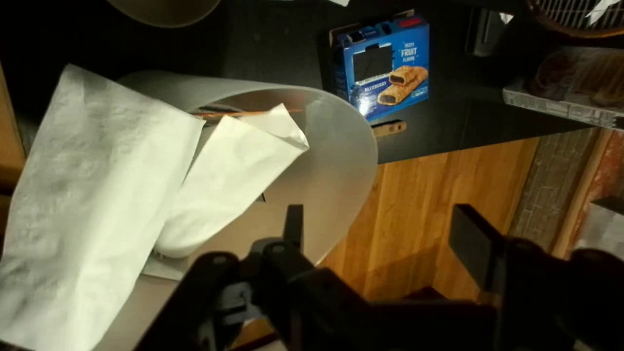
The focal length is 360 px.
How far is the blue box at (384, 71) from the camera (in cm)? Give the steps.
Actual span: about 16.6 cm
Endpoints: (373, 25), (394, 110)
Apparent span = sqrt((394 - 373)^2 + (110 - 25)^2) = 88 px
Depth = focal length * actual span / apparent span = 360 * 16.6 / 88 = 67.9 cm
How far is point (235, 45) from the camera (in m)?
0.534
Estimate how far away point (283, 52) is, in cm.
57.8
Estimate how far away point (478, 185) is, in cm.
263.9
